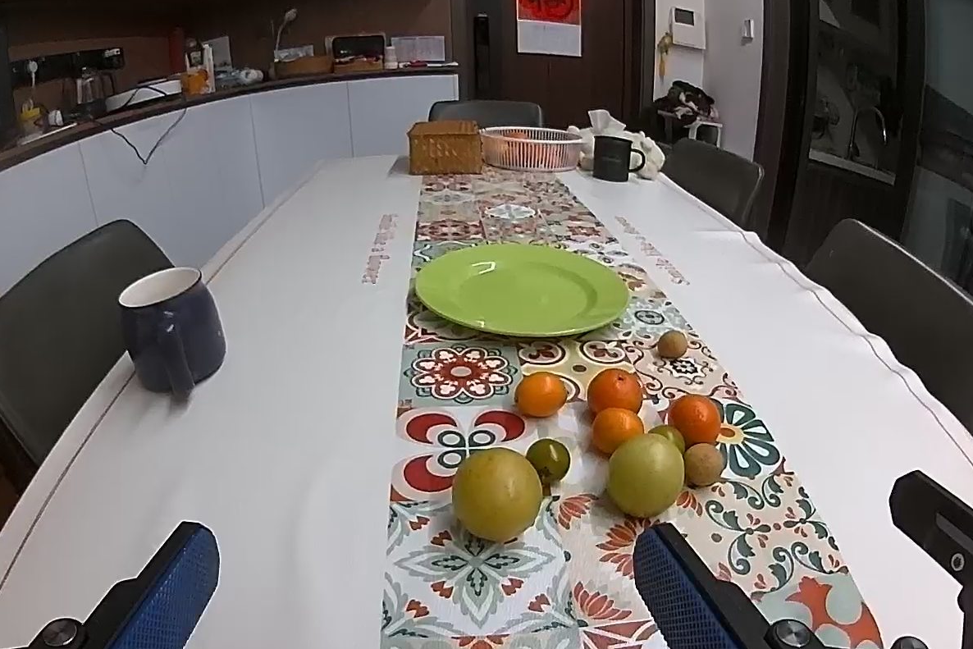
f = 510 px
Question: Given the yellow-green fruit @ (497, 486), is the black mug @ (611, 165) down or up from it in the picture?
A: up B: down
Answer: A

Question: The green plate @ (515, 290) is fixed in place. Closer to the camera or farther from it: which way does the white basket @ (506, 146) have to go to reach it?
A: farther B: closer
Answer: B

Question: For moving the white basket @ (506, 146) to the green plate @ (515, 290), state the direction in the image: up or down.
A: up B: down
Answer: B

